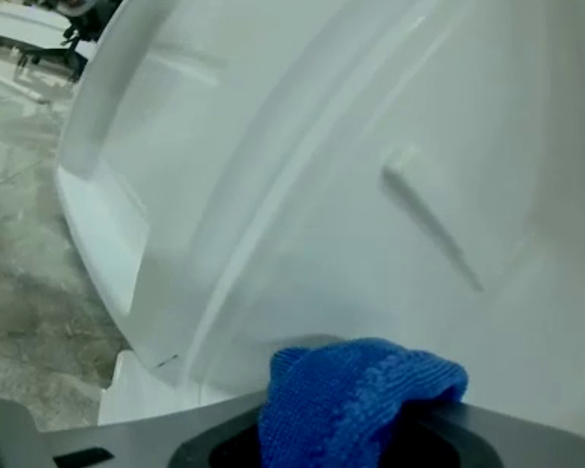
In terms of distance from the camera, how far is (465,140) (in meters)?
0.078

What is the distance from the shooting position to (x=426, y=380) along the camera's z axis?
0.192ft

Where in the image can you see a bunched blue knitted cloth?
(344, 395)

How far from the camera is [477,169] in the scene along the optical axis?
8.0cm

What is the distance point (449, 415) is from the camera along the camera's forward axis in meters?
0.050

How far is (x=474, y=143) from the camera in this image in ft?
0.254
